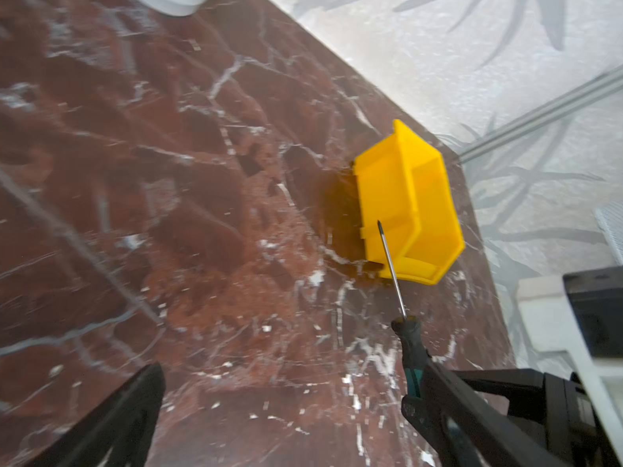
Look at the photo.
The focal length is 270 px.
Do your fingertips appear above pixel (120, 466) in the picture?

yes

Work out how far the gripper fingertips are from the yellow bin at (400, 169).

approximately 11.3 in

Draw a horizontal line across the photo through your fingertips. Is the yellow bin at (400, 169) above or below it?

above

